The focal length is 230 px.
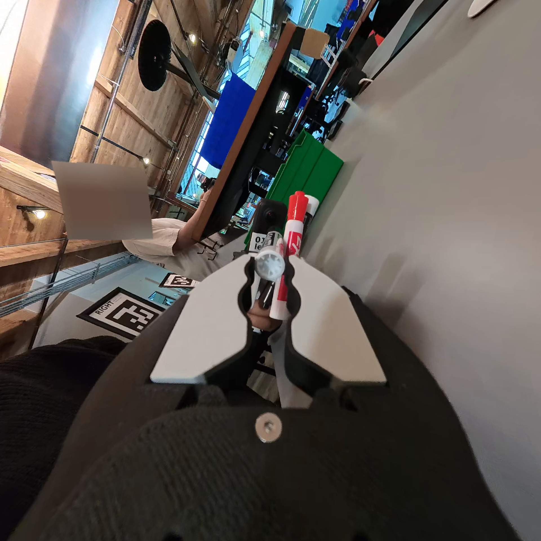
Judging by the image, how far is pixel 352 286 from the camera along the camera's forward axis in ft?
0.767

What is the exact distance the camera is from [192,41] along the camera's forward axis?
434.2cm

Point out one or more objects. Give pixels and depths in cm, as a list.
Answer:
- green plastic bin [310,166]: 44.2 cm
- worktop [433,234]: 16.7 cm

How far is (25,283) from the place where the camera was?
11.376 feet

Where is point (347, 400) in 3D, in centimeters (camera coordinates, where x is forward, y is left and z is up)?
(6.3, -2.1, -3.6)

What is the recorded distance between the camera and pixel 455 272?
0.454 feet

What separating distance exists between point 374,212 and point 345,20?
284.3 centimetres

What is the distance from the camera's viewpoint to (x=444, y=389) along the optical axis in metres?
0.116

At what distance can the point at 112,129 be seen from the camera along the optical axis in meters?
3.701

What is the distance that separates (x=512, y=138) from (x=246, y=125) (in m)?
0.753

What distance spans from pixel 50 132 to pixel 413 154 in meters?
2.836

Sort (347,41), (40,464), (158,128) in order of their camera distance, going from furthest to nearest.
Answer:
(158,128), (347,41), (40,464)

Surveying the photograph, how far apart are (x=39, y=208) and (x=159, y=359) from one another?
437.6cm

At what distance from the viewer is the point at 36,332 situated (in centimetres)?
364.5

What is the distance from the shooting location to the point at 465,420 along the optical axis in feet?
0.339

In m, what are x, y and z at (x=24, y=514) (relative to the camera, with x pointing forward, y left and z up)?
(0.175, 0.190, -0.188)

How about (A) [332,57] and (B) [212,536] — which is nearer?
(B) [212,536]

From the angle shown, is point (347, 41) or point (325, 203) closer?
point (325, 203)
